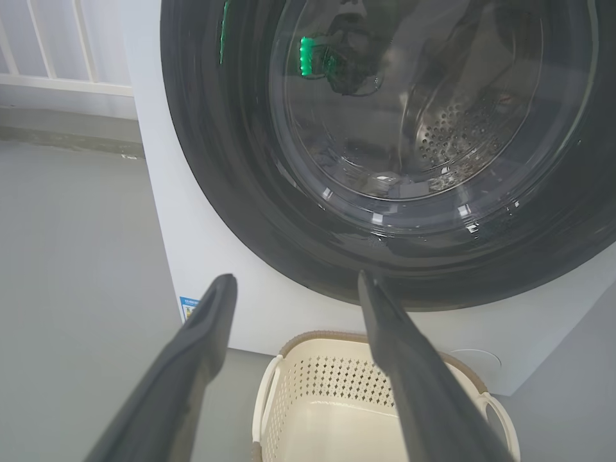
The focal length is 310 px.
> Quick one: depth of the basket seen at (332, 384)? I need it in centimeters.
51.4
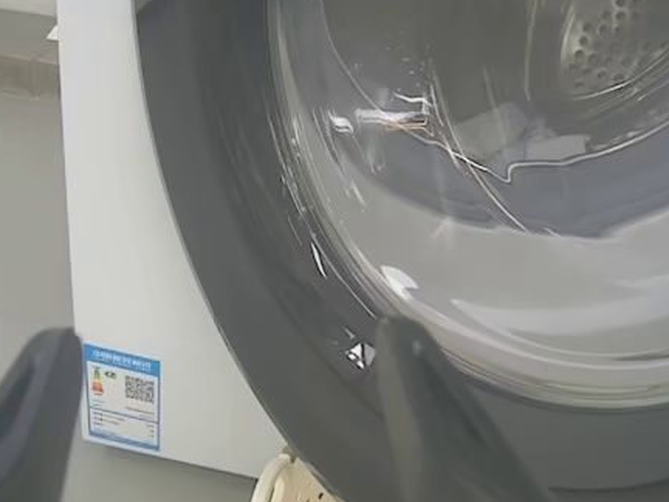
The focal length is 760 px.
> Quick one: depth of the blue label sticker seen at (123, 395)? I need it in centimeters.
63.2
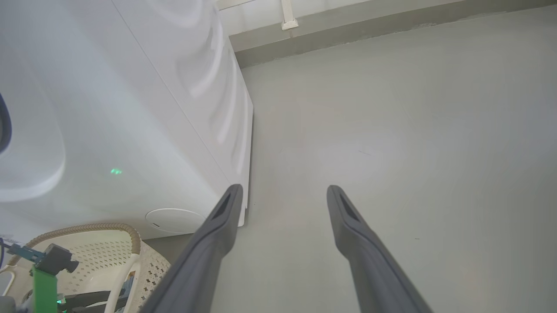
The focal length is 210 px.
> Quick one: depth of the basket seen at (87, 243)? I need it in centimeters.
43.9
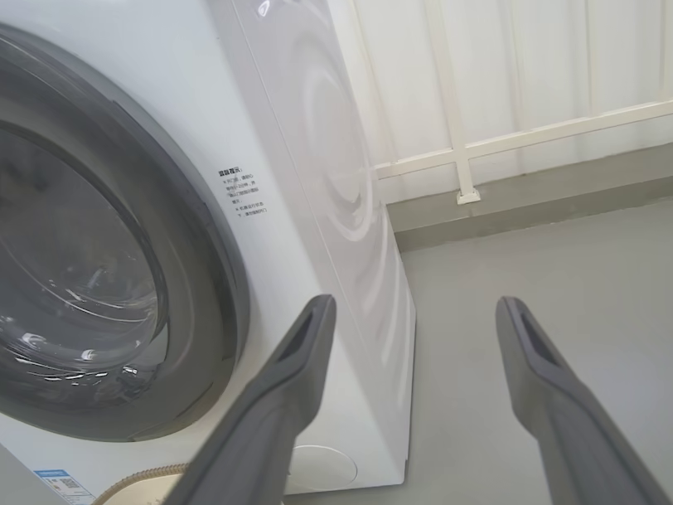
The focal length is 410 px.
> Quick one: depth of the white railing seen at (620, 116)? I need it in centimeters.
110.3
